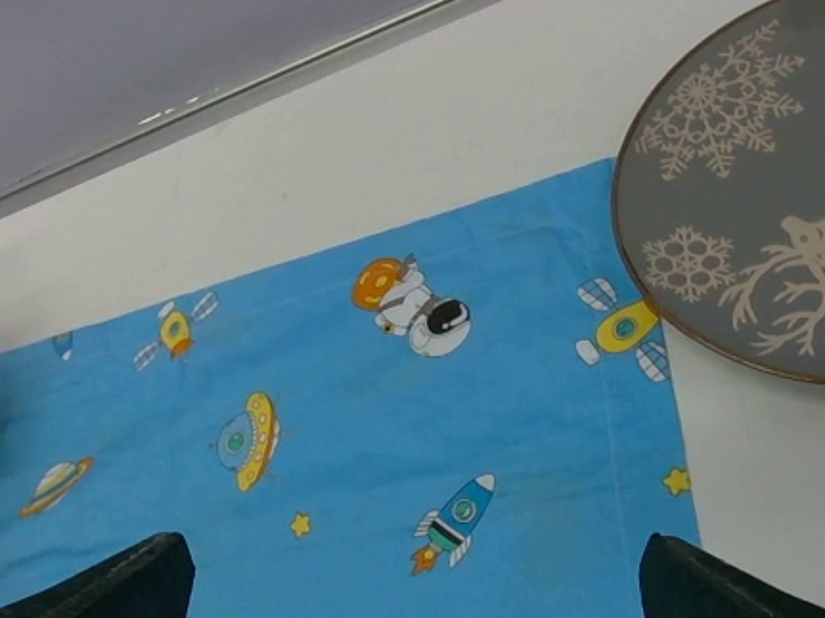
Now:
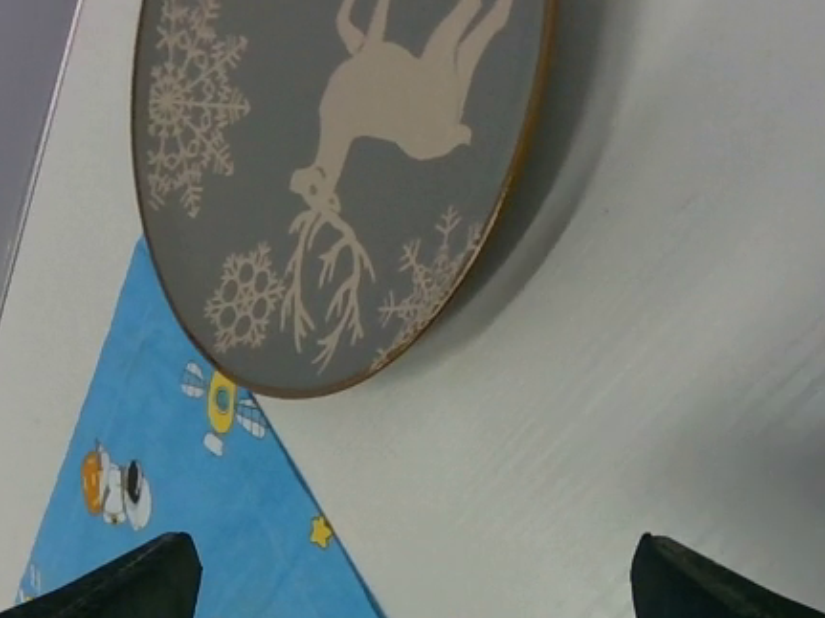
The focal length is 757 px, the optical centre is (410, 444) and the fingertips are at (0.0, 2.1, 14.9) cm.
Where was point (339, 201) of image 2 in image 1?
out of view
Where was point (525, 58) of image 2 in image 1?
out of view
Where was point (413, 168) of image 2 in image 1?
out of view
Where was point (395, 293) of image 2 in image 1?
out of view
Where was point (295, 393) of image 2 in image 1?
[729, 352]
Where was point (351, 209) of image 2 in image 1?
out of view
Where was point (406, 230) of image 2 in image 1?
out of view
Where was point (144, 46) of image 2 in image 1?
[708, 47]
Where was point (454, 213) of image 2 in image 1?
out of view
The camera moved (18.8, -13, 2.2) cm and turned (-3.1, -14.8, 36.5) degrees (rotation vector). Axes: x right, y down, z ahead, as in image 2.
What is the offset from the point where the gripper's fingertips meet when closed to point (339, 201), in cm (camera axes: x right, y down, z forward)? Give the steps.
In image 1: out of view, so can't triangulate
Depth ~ 24.7 cm
Right of the camera = (x - centre x) * depth / focal length = (339 - 410) * 24.7 / 757 = -2.3 cm
Down from the camera = (y - centre y) * depth / focal length = (201 - 444) * 24.7 / 757 = -7.9 cm
Offset = (right, down, depth) - fingertips = (-2.3, -7.9, 24.7) - (0.0, 2.1, 14.9) = (-2.3, -10.0, 9.8) cm
Would closing now pinch that exact spot? no
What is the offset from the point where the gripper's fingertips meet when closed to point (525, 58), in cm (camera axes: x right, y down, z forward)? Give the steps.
In image 1: out of view, so can't triangulate
Depth ~ 18.7 cm
Right of the camera ~ 2.9 cm
Down from the camera ~ -9.7 cm
Offset = (right, down, depth) - fingertips = (2.9, -9.7, 18.7) - (0.0, 2.1, 14.9) = (2.9, -11.8, 3.8) cm
Would closing now pinch that exact spot? no
